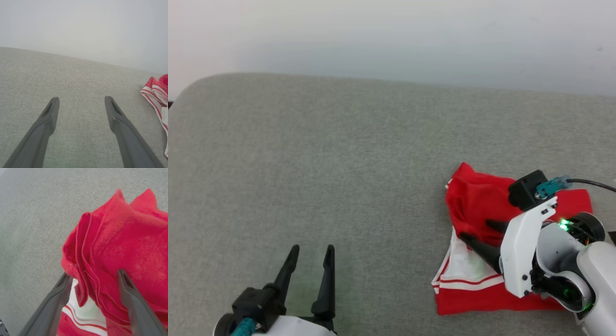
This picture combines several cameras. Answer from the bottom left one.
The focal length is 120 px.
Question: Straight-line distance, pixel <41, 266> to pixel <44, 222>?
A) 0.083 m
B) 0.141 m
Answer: A

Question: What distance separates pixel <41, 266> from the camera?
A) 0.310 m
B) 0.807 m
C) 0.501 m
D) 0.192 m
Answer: D

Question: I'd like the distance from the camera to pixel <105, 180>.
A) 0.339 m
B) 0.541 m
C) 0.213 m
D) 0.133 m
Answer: C

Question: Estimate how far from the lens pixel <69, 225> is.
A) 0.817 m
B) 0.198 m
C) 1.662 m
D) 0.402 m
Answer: B

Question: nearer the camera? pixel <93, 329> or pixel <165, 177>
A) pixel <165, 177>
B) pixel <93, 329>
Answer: B

